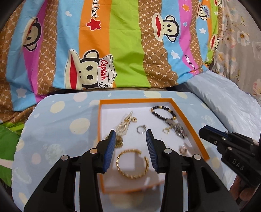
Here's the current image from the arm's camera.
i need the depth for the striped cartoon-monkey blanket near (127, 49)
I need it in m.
Depth: 0.375 m.

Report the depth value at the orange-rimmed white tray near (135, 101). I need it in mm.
267 mm.

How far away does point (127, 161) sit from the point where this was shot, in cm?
Maybe 16.4 cm.

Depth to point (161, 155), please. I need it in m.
The depth is 0.074 m.

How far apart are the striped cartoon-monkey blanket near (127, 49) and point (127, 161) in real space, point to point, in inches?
15.7 in

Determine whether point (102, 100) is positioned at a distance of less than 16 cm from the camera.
Nope.

